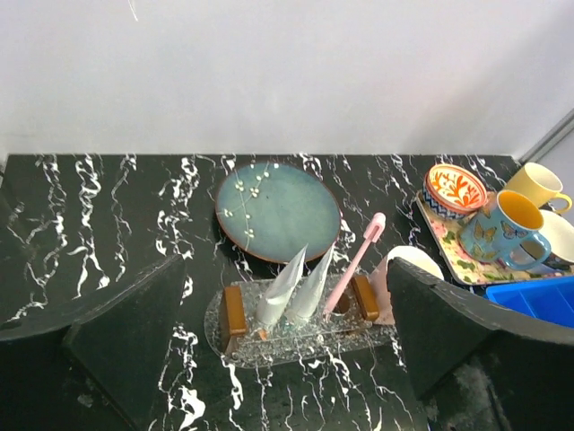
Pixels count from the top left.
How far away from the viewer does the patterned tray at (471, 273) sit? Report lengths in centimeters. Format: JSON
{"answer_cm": 62.9}
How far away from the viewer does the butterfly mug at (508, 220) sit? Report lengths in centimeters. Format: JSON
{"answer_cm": 56.2}
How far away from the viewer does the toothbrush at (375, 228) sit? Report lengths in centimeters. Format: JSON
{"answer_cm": 36.8}
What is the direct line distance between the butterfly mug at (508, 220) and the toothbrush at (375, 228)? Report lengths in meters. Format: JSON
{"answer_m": 0.329}
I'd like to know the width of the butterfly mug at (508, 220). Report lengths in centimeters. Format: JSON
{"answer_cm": 13.0}
